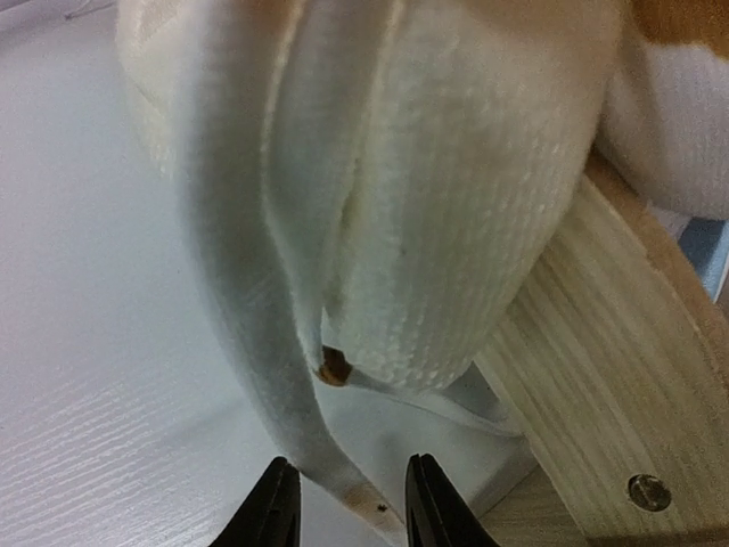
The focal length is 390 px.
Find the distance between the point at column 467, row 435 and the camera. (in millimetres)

The depth is 152 millimeters.

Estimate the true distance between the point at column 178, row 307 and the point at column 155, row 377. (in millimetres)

32 millimeters or so.

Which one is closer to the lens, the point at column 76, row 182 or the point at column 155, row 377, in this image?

The point at column 155, row 377, I think.

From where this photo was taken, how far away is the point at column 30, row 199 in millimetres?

I'd estimate 157 millimeters.

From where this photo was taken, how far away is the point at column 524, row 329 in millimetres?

Close to 72 millimeters.

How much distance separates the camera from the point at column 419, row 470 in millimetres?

The point at column 419, row 470 sits about 84 millimeters away.

